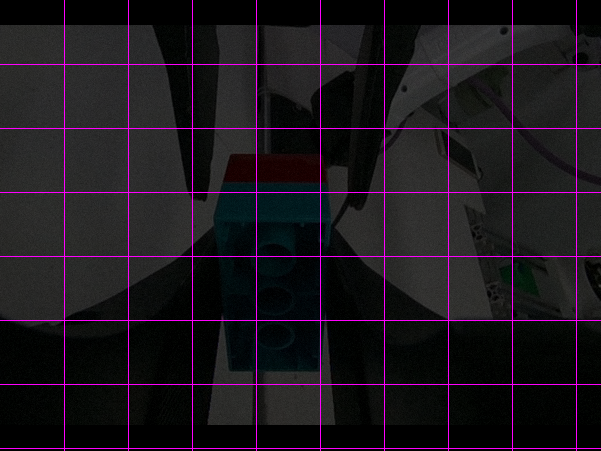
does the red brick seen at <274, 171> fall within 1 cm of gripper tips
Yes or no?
No
